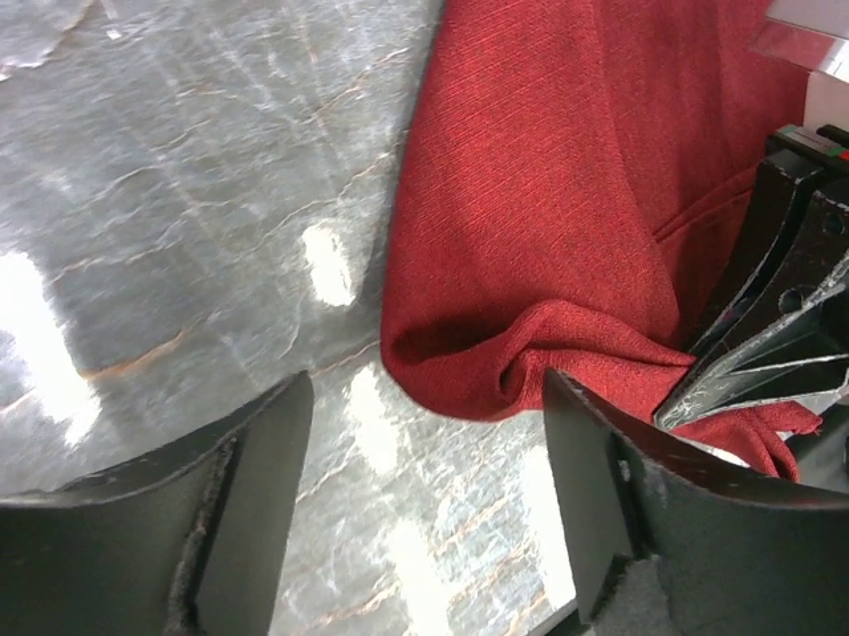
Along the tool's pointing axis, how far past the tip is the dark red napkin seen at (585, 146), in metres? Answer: 0.102 metres
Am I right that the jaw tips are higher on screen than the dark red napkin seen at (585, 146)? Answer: no
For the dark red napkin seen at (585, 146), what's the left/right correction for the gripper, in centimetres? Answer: right: 6.2 centimetres
